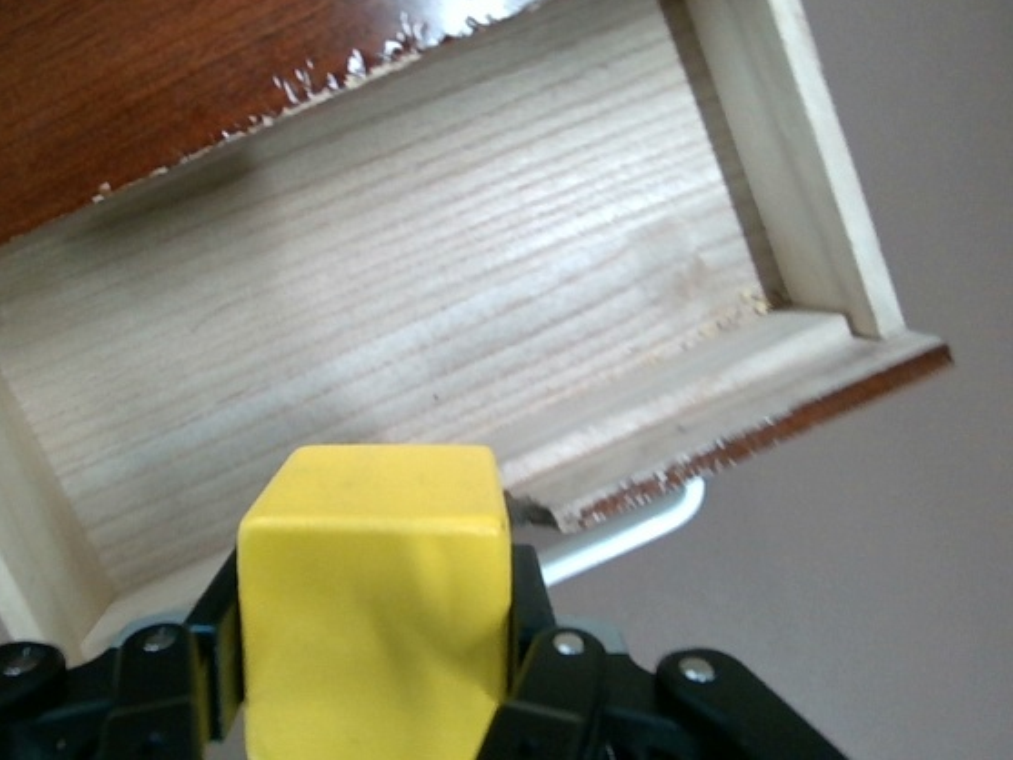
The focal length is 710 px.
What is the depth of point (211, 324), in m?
0.28
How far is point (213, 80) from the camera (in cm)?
18.3
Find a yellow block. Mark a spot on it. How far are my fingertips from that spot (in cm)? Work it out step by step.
Where the fingertips would meet: pixel (389, 582), depth: about 16.4 cm
Yellow block: pixel (377, 546), depth: about 13.0 cm
Ahead = object depth - fingertip depth = 13.0 - 16.4 = -3.4 cm
Right of the fingertips: about 0.0 cm
Down from the fingertips: about -1.9 cm
Total distance = sqrt(ahead^2 + right^2 + down^2) = sqrt((-3.4)^2 + 0.0^2 + (-1.9)^2) = 3.9 cm
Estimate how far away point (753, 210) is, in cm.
28.7
